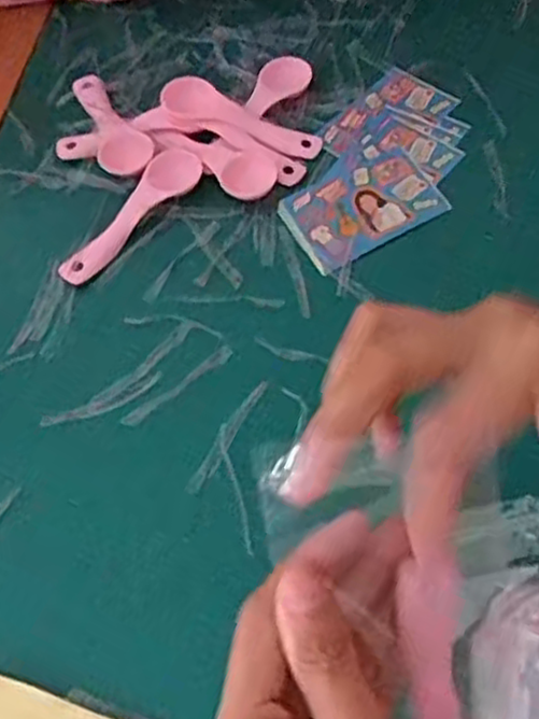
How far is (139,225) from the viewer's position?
0.479 metres

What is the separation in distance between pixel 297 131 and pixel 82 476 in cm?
25.8

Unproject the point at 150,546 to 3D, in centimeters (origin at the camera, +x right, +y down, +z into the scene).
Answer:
(-5.7, 8.9, 39.2)

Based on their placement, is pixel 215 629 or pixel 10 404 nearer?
pixel 215 629

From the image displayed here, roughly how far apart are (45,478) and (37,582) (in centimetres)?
5.3

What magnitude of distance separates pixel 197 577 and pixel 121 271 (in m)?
0.186

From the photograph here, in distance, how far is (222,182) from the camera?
479 millimetres

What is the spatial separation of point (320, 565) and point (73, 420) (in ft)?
0.754

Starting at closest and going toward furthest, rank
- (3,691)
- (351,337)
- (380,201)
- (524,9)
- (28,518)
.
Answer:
(351,337), (3,691), (28,518), (380,201), (524,9)

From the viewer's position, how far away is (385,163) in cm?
48.2

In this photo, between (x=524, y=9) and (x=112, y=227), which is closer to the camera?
(x=112, y=227)

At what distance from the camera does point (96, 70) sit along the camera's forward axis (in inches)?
22.58

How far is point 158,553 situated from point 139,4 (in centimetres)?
42.0

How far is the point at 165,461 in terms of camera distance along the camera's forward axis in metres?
0.409

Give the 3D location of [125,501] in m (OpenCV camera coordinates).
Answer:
(-0.072, 0.069, 0.404)

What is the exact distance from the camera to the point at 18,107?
546 millimetres

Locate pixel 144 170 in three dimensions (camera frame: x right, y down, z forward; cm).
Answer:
(-8.2, -12.5, 49.2)

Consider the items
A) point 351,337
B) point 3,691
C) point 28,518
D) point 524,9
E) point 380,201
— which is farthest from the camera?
point 524,9

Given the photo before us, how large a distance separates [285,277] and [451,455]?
0.248 meters

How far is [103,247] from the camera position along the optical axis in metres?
0.471

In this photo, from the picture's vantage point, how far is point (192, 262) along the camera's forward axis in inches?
18.27

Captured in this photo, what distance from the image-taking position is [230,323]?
44.1 cm

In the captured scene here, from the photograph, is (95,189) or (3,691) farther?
(95,189)
